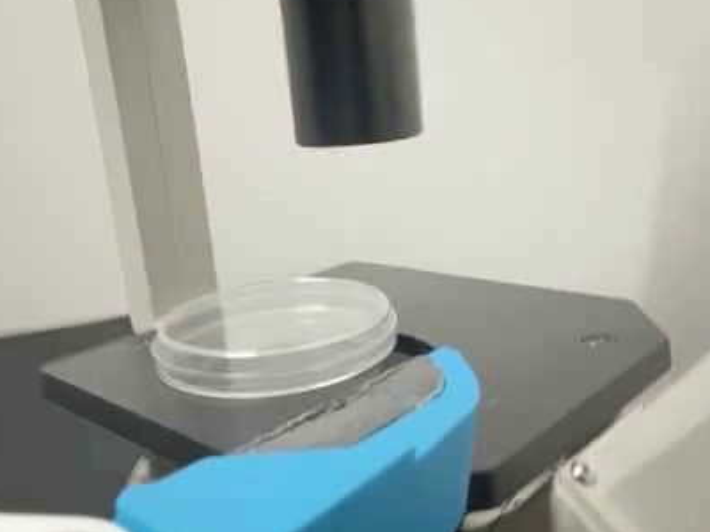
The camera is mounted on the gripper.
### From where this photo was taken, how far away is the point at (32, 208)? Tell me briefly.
Somewhere near 95.8 cm.

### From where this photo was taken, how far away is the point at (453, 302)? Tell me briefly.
Somewhere near 33.3 cm.

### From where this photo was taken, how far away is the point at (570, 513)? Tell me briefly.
Somewhere near 20.7 cm.

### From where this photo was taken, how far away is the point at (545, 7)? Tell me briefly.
Somewhere near 50.3 cm.

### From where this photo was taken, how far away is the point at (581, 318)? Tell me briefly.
Somewhere near 30.1 cm.

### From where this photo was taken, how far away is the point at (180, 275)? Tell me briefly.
Somewhere near 38.2 cm.

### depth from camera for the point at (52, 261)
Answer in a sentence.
I'd estimate 98.1 cm.

